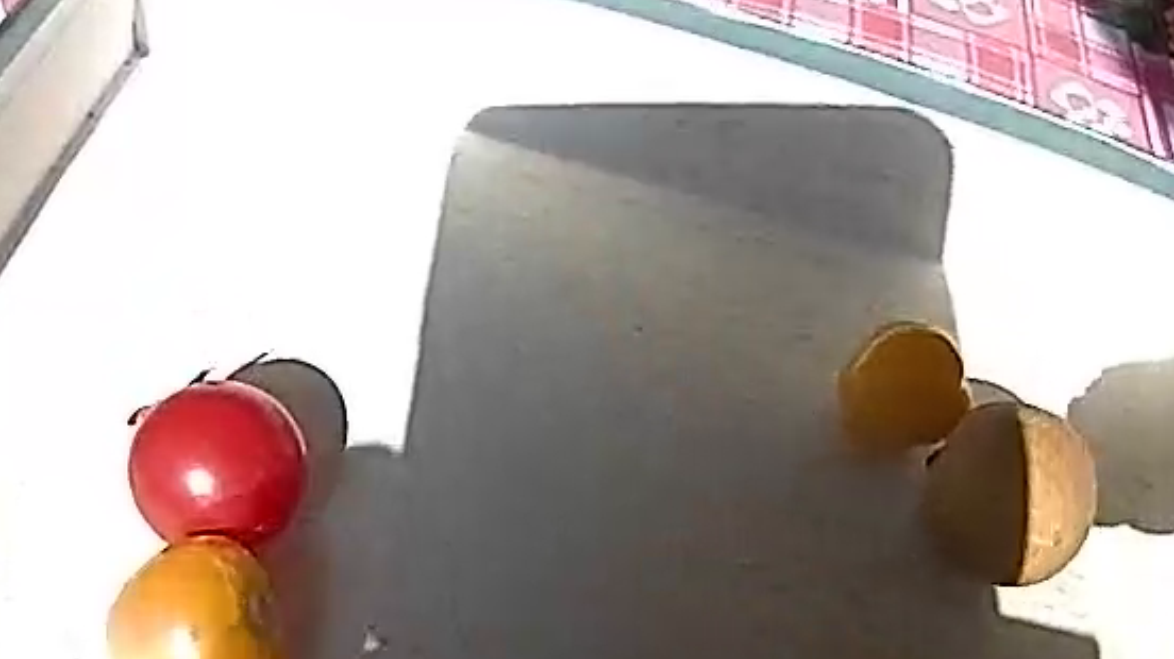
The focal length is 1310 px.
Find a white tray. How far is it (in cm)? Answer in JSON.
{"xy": [583, 241], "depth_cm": 21.1}
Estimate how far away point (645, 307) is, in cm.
20.5
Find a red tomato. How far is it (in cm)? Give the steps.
Pixel: (215, 460)
Opposite edges: (131, 455), (307, 468)
Apparent size = √((307 - 131)² + (468 - 455)²) = 176 px
Actual size ≈ 2.2 cm
Distance = focal length · actual size / apparent size = 1310 · 2.2 / 176 = 16.4 cm
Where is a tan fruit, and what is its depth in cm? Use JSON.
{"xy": [1009, 489], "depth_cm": 17.2}
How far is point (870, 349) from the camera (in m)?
0.191
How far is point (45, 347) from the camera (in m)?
0.185
